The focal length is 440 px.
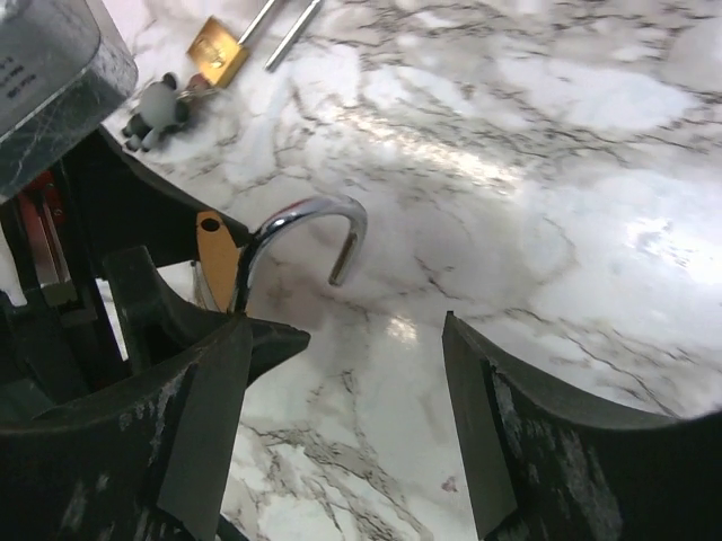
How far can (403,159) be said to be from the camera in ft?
0.698

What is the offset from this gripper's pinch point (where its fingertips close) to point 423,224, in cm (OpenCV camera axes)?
(3.4, -4.2, 6.1)

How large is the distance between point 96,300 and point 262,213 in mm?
112

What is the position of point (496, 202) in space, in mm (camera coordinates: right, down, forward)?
(59, -31, 196)

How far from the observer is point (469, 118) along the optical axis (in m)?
0.199

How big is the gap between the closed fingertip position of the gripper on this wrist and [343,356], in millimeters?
85

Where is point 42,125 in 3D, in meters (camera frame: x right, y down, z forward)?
(-0.057, -0.026, 0.078)

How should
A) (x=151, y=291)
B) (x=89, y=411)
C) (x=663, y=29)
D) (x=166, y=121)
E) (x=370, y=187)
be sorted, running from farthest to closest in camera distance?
1. (x=166, y=121)
2. (x=370, y=187)
3. (x=663, y=29)
4. (x=151, y=291)
5. (x=89, y=411)

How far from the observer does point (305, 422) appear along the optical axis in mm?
241

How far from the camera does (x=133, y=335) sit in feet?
0.341

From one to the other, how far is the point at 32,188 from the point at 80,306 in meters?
0.042

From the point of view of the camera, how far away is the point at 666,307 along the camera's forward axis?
17.1 cm

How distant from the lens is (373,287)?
22.2 cm

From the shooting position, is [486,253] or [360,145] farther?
[360,145]

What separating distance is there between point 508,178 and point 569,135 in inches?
1.15

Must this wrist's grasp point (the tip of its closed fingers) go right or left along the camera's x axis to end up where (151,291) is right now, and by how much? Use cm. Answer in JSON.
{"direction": "left", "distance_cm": 4.4}

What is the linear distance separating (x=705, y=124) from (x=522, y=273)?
0.086 meters

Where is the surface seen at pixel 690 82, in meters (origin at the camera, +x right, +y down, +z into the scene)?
(0.123, -0.072, 0.165)

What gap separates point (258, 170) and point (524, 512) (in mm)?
215

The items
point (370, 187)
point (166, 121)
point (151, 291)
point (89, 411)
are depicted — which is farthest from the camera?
point (166, 121)

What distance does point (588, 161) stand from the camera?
181mm

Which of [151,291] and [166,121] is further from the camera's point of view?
[166,121]

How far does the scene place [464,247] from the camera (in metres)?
0.202

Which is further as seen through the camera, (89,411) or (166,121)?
(166,121)

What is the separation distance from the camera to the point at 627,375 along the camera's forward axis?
0.582 ft

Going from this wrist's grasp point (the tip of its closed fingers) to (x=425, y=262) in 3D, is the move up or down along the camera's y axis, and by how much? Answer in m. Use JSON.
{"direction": "up", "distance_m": 0.025}

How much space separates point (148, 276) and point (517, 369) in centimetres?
8.9
